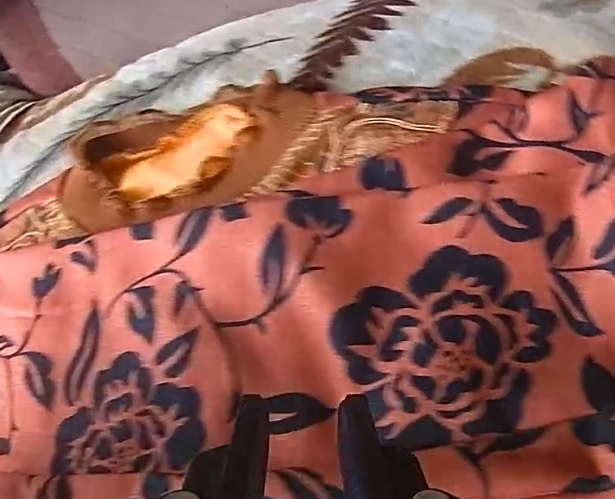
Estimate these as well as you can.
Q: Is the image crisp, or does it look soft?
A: It looks somewhat soft and smeared, with fine details blurred.
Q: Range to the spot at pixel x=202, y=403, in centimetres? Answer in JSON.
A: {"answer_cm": 16.6}
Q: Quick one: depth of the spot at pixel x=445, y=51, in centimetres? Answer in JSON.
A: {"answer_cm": 27.8}
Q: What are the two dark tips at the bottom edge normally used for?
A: They are gripper fingers, used for grasping and holding things.
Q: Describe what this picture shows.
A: Two dark gripper tips point toward a coral fabric with dark floral patterns, with a ruffled orange-brown cloth item and a pale leaf-patterned fabric behind it.
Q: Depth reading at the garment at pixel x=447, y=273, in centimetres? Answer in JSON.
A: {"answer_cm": 17.1}
